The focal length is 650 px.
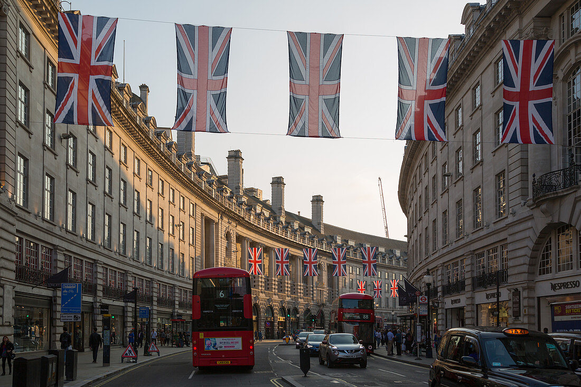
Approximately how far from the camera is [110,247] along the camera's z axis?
165ft

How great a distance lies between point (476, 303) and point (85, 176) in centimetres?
2661

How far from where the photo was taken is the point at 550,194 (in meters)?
26.9

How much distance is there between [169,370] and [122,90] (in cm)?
3188

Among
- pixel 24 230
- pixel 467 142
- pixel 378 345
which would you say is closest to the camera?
pixel 24 230

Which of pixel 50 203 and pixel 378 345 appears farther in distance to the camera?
pixel 378 345

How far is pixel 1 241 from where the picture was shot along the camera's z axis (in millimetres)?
28578

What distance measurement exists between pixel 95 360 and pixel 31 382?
17.4m

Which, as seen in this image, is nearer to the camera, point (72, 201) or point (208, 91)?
point (208, 91)

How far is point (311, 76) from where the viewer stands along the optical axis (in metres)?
26.0

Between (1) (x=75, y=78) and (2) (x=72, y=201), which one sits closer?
(1) (x=75, y=78)

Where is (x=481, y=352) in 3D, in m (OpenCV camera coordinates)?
(3.41, 2.83, 11.64)

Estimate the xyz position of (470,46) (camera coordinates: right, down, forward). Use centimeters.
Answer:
(1026, -837, 3731)

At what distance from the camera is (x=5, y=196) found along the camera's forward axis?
2909 centimetres

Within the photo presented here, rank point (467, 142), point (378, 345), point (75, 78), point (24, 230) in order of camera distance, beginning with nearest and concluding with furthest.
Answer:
1. point (75, 78)
2. point (24, 230)
3. point (467, 142)
4. point (378, 345)

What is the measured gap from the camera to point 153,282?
62844 millimetres

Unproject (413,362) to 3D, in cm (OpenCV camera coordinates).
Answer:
(662, 907, 3509)

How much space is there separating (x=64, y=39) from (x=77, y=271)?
2219 centimetres

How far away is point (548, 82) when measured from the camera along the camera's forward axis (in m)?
23.8

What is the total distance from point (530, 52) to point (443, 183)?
78.5ft

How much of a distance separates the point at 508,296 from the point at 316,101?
1470 cm

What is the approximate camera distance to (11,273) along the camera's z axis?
30016 mm

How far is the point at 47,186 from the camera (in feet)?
121
